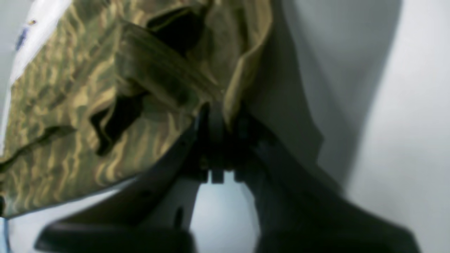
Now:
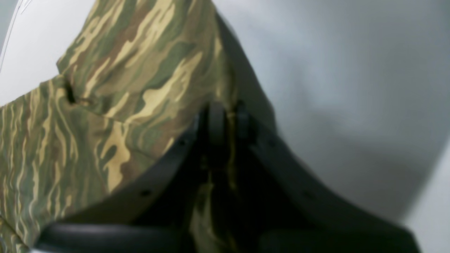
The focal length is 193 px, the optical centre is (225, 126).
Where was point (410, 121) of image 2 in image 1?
[343, 100]
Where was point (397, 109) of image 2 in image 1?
[332, 93]
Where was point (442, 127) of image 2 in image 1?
[366, 100]
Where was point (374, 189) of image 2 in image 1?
[328, 158]
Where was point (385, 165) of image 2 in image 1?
[332, 137]
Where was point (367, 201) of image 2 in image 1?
[324, 169]
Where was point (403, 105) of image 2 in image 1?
[336, 89]
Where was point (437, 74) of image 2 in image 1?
[355, 63]
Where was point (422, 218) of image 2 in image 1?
[367, 173]
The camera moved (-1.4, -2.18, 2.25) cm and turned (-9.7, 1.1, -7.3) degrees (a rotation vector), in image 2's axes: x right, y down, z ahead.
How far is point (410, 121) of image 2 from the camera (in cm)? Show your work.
Same point in image 1: (343, 100)
Lens distortion: small
Without the rotation = (343, 100) rotated by (9.7, -1.1, 7.3) degrees = (346, 82)
Disparity in x = 346 - 410 = -64 px
Pixels from centre = 346 - 225 = 121 px
Depth = (focal length * move right - pixels from centre * move ahead) / disparity = (193 * (-1.4) - 121 * 2.25) / (-64) = (-270.2 - 272.25) / (-64) = -542.45 / (-64) = 8.5 cm
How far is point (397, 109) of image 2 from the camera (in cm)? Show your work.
Same point in image 1: (332, 93)
Lens distortion: small
Without the rotation = (332, 93) rotated by (9.7, -1.1, 7.3) degrees = (337, 73)
Disparity in x = 337 - 397 = -60 px
Pixels from centre = 337 - 225 = 112 px
Depth = (focal length * move right - pixels from centre * move ahead) / disparity = (193 * (-1.4) - 112 * 2.25) / (-60) = (-270.2 - 252) / (-60) = -522.2 / (-60) = 8.7 cm
